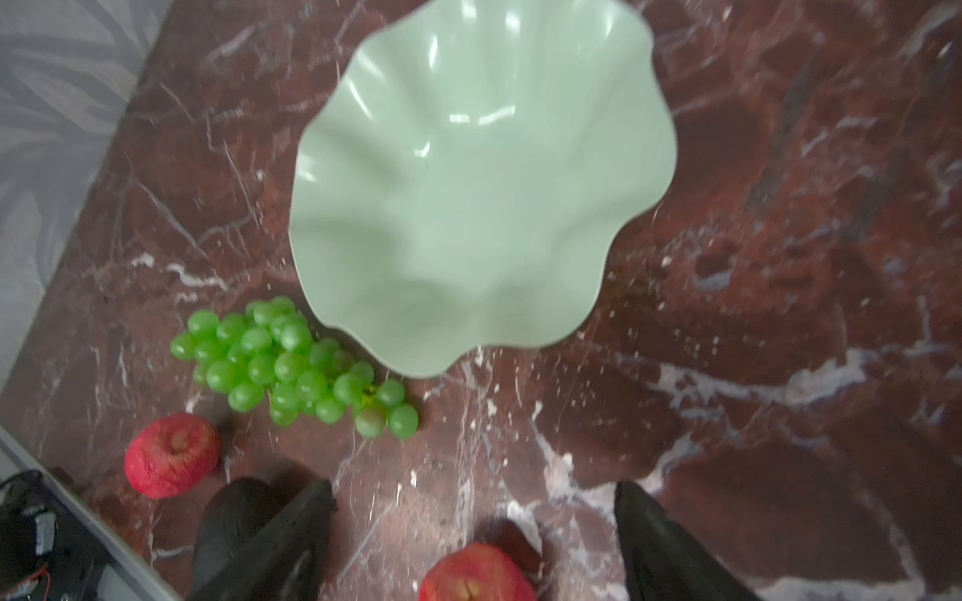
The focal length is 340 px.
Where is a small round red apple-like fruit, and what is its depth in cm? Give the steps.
Location: (175, 452)
Endpoints: (148, 426), (196, 483)
Size in pixels = √((196 − 148)² + (483 − 426)²) = 75 px
Real size ≈ 5.3 cm
Depth = focal length × real size ÷ size in pixels = 340 × 5.3 ÷ 75 = 24.0 cm
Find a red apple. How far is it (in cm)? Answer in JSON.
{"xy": [476, 574], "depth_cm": 16.0}
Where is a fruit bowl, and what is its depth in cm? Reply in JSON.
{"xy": [486, 148], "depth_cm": 24.7}
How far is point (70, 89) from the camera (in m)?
0.51
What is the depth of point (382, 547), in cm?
21.7
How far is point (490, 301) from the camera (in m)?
0.21
